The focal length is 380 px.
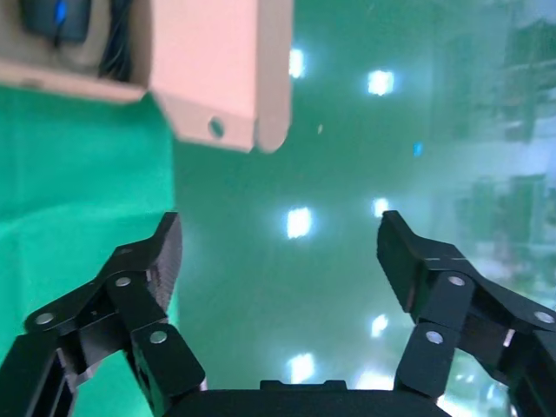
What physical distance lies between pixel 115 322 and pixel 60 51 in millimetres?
324

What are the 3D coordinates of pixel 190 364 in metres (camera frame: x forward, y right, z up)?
(0.077, -0.018, -0.032)

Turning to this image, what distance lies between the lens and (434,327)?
0.089 metres

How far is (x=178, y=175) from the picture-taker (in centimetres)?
46.0

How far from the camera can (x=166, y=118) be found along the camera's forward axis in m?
0.407

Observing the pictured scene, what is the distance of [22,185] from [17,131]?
46 mm

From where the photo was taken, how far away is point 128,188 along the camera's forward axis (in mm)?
383

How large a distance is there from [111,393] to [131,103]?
0.986ft

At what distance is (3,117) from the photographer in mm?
305

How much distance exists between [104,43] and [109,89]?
68 millimetres

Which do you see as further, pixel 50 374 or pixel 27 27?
pixel 27 27

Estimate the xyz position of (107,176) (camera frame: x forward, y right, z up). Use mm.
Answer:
(367, -170, 31)

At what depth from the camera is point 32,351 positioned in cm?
8.2

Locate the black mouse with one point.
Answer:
(52,12)

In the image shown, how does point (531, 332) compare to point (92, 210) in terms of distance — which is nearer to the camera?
point (531, 332)

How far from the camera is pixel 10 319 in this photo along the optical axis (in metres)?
0.316

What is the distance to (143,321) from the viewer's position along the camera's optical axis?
0.089m

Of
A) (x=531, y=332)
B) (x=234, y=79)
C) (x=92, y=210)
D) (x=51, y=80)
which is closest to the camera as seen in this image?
(x=531, y=332)
